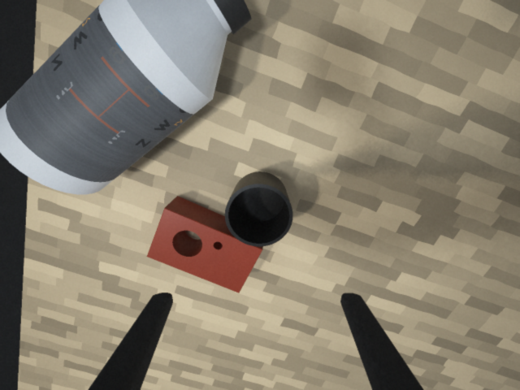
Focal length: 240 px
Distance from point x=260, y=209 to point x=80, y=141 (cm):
13.3
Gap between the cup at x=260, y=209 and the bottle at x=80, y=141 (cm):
5.7
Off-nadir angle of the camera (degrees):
19
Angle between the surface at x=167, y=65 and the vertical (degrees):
64
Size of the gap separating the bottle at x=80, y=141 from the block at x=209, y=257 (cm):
3.8
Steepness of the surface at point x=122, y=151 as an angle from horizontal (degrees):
57
